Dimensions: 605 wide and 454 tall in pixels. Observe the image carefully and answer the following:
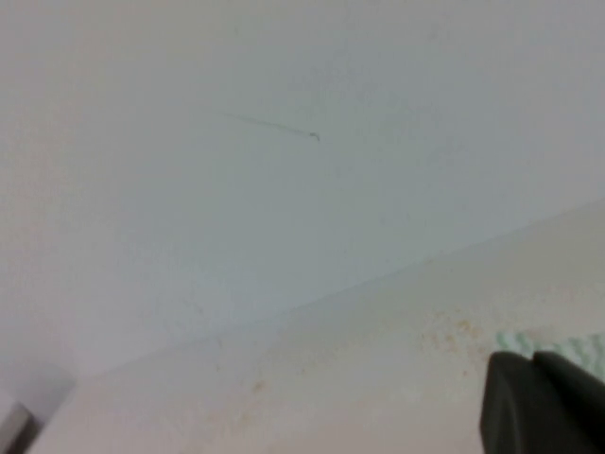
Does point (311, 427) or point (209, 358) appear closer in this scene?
point (311, 427)

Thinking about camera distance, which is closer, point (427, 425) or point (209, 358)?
point (427, 425)

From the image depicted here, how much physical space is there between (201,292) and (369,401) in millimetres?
276

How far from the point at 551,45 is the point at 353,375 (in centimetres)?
34.4

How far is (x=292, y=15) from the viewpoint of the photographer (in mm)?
513

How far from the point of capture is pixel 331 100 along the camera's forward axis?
1.804 feet

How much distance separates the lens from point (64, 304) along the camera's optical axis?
2.398 feet

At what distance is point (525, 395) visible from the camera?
0.311 ft

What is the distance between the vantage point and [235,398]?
59.1cm

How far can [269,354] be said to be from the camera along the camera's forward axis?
63.0 centimetres

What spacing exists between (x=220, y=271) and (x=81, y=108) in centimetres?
23.4

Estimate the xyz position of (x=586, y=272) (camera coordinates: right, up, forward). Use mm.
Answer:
(252, -34, 499)

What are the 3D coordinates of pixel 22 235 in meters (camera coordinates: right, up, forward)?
(-0.322, -0.003, 0.681)

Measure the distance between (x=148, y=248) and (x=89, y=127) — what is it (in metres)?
0.153

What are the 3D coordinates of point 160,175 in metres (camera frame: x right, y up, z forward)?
(-0.144, 0.063, 0.614)

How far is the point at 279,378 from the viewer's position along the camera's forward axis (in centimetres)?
58.6

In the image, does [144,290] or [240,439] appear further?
[144,290]

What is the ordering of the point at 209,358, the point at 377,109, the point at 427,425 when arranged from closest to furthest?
the point at 427,425 < the point at 377,109 < the point at 209,358

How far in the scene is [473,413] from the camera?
1.430 feet

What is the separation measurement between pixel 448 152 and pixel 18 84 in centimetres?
43.5

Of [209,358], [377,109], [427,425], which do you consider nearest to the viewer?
[427,425]

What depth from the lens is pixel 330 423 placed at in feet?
1.634

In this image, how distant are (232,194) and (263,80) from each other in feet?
0.429
